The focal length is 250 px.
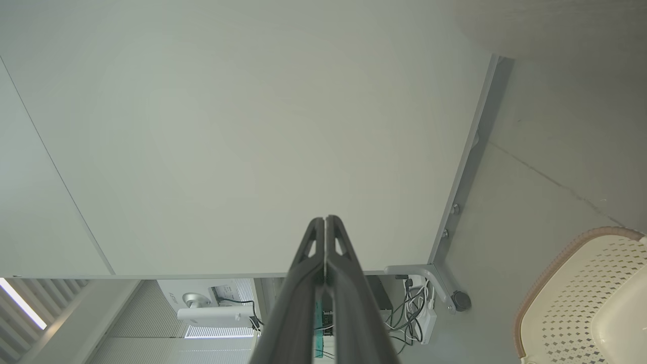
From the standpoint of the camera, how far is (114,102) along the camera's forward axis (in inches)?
23.00

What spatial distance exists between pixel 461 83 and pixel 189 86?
26.66 inches

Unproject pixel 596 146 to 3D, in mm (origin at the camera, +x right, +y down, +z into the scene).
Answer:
(502, -106, 434)

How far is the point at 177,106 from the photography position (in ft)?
1.985

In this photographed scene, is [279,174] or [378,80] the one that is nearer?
[378,80]

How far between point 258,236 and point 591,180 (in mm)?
837

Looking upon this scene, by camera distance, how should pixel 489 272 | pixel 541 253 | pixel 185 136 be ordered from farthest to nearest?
1. pixel 489 272
2. pixel 185 136
3. pixel 541 253

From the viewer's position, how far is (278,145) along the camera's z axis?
67.8 centimetres

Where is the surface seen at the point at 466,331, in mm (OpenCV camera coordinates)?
(483, 437, 832)

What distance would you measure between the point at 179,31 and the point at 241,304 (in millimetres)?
1269

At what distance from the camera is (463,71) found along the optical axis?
611 mm

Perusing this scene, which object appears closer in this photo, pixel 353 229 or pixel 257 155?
pixel 257 155

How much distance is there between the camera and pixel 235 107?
620 mm

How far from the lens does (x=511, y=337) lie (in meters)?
0.633

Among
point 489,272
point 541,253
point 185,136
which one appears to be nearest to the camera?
point 541,253

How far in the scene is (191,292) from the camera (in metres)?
1.253

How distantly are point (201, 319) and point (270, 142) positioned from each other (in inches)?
42.43

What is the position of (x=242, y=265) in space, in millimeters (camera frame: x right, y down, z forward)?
(-297, 225, 894)

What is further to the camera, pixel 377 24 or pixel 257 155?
pixel 257 155

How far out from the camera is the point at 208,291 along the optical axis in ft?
4.162

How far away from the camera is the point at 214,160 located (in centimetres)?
68.3

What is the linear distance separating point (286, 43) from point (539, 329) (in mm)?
770

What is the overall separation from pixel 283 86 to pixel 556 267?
64.3 centimetres
